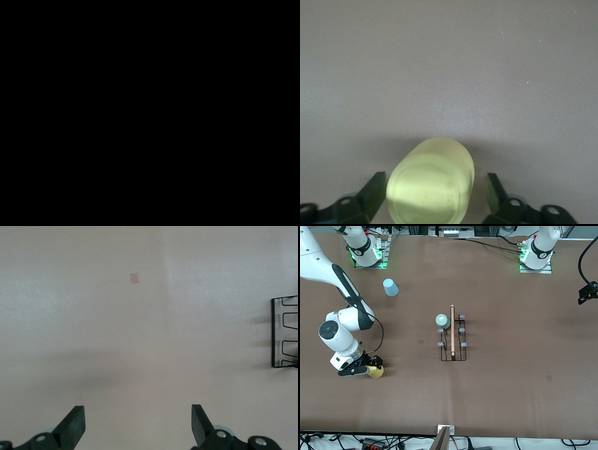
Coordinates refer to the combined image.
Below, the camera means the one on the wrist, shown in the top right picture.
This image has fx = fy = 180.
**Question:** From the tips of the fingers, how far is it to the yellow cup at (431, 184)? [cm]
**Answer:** 4.9 centimetres

